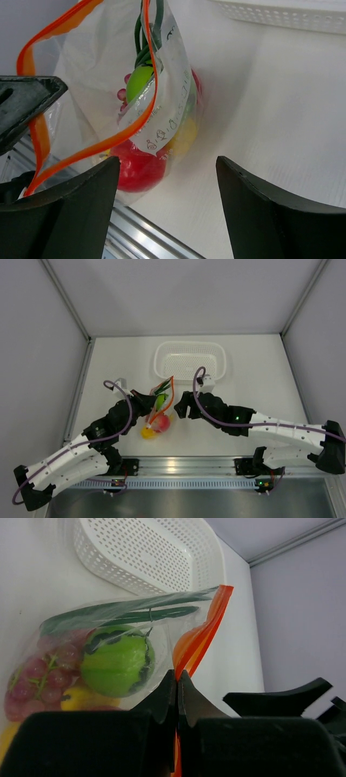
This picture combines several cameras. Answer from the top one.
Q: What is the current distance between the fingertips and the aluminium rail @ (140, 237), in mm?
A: 283
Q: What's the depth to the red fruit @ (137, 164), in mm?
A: 232
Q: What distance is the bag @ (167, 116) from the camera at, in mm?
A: 199
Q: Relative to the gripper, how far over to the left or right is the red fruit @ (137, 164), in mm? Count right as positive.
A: -34
